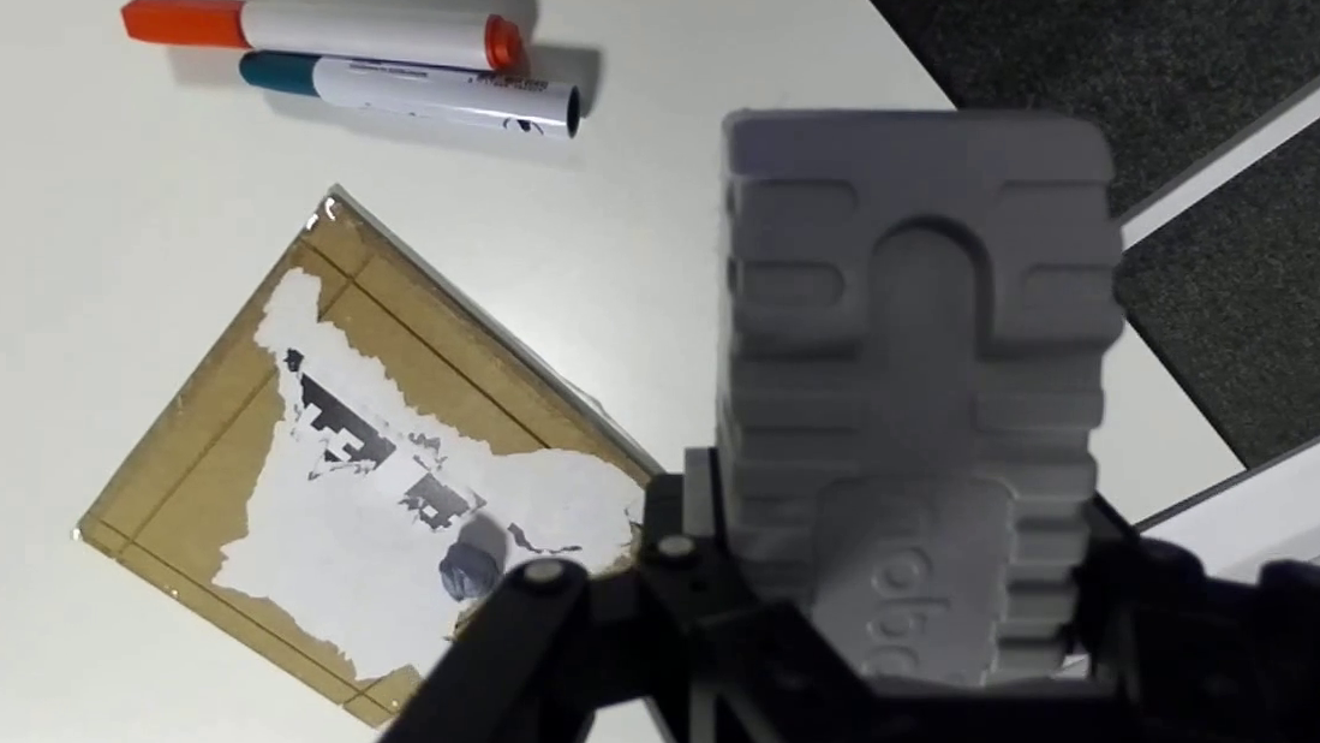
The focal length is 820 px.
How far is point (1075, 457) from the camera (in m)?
0.124
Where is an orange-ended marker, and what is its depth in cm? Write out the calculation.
Position in the image: (436, 37)
Endpoints: (123, 18), (522, 44)
Apparent size = sqrt((522 - 123)^2 + (44 - 18)^2) = 400 px
True size: about 13.9 cm
Distance from the camera = focal length * true size / apparent size = 820 * 13.9 / 400 = 28.5 cm
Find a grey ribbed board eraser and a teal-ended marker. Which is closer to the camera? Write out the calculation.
Grey ribbed board eraser: pixel (923, 317), depth: about 12.1 cm
Teal-ended marker: pixel (517, 103), depth: about 28.0 cm
Comparison: 12.1 < 28.0
Answer: grey ribbed board eraser
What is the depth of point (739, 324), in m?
0.120
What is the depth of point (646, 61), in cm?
28.3
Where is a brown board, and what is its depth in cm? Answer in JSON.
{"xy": [335, 488], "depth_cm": 41.4}
